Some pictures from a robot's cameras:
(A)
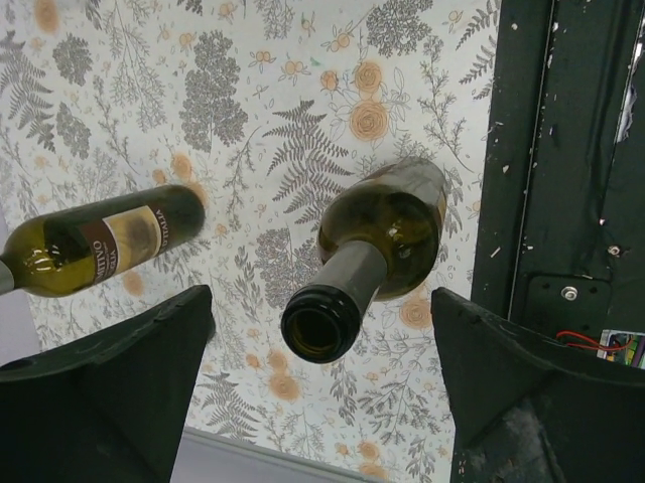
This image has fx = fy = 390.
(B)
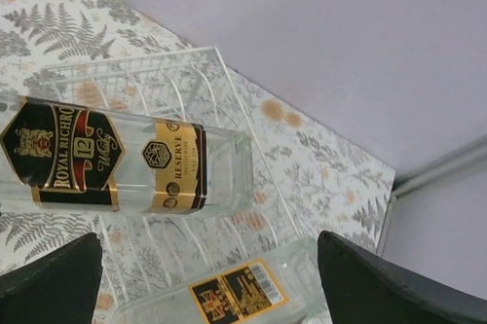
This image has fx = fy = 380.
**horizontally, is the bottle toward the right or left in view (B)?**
Left

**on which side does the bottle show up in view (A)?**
Left

